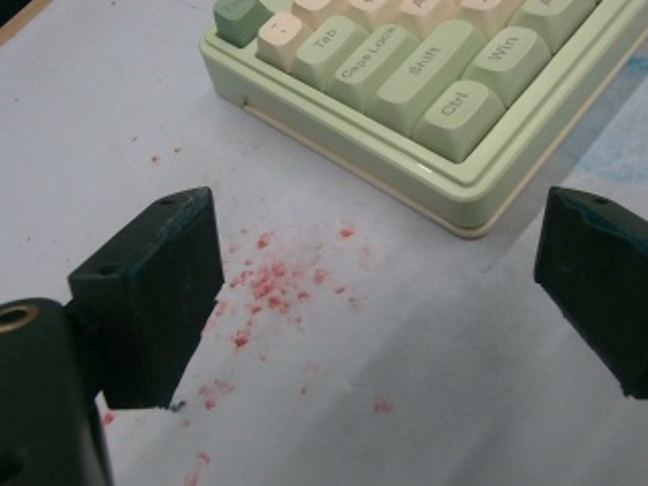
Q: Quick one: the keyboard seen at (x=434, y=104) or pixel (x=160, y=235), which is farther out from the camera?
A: keyboard seen at (x=434, y=104)
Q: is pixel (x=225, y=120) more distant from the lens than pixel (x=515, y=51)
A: yes
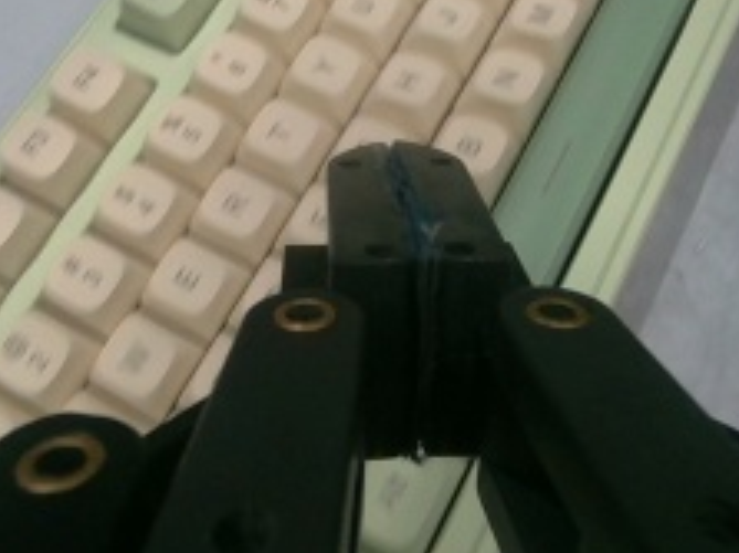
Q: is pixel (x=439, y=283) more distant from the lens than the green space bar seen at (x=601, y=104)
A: no
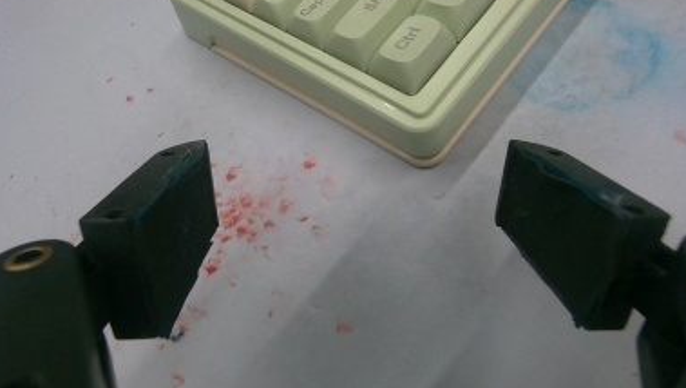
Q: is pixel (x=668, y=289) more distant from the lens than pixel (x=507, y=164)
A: no
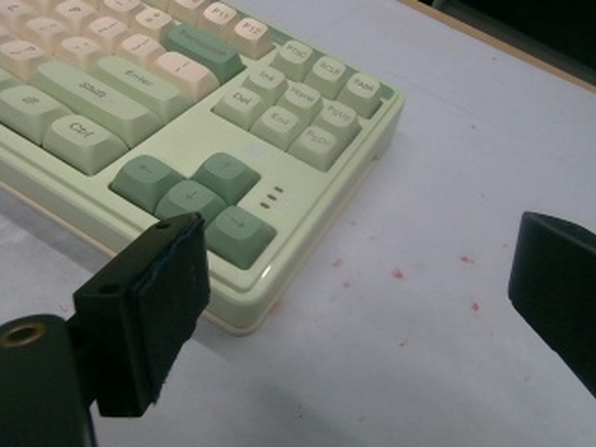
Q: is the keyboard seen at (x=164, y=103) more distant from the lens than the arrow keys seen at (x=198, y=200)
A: yes
